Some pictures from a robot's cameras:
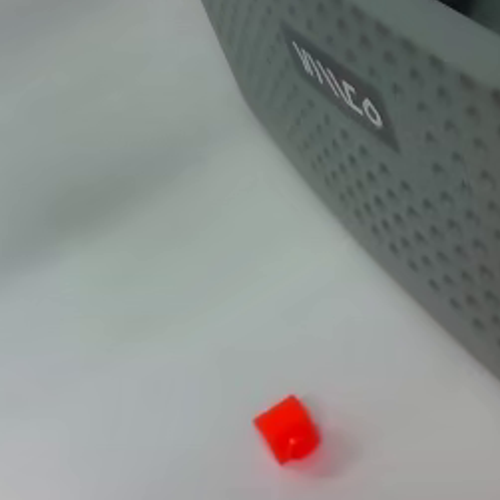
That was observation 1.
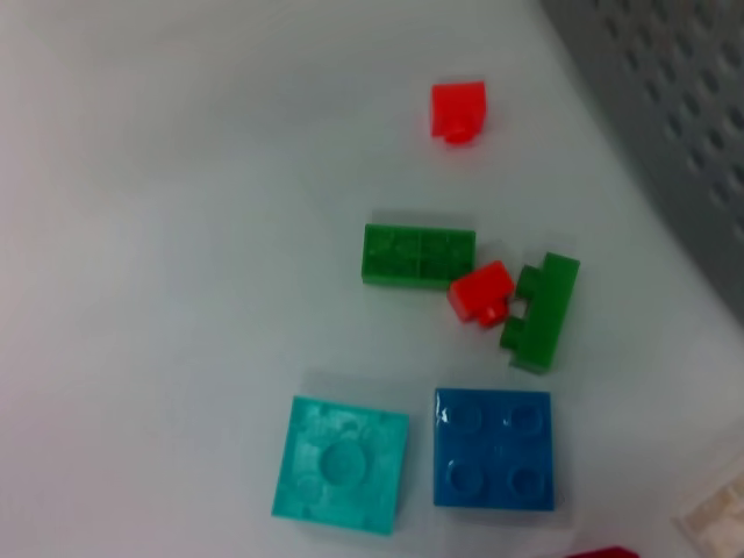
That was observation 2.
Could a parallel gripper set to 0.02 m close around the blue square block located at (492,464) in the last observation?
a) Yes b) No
b

